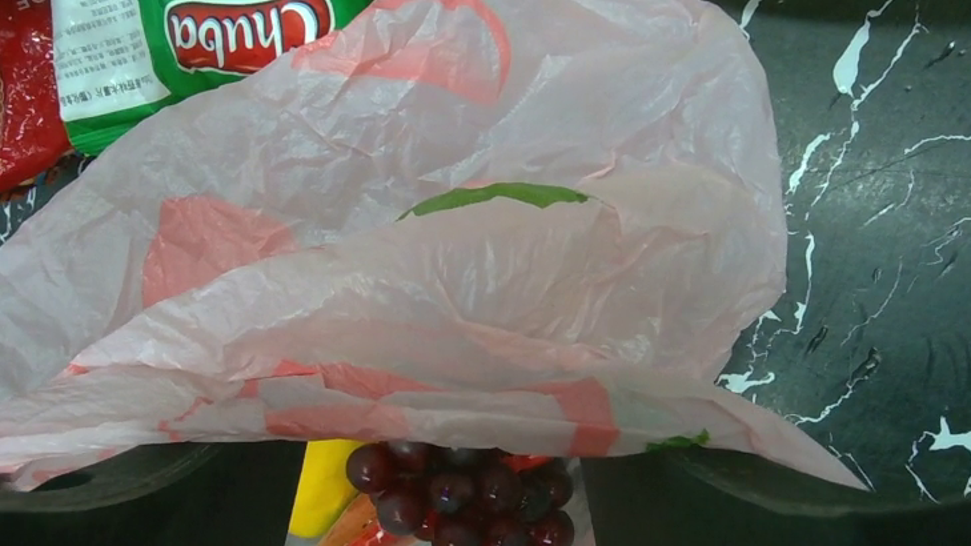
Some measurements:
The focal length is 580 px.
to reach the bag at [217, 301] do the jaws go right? No
